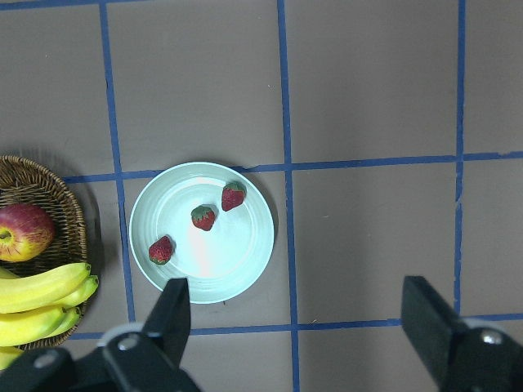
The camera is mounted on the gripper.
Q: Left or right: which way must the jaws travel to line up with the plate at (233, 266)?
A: Relative to the end effector, the plate at (233, 266) falls on the left.
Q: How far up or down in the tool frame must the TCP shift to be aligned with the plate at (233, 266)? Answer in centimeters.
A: The gripper's vertical error to the plate at (233, 266), expressed in its own frame, is 14.2 centimeters down.
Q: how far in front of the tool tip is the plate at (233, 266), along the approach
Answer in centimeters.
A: Along where the gripper points, the separation between its tips and the plate at (233, 266) is 36.3 centimeters.
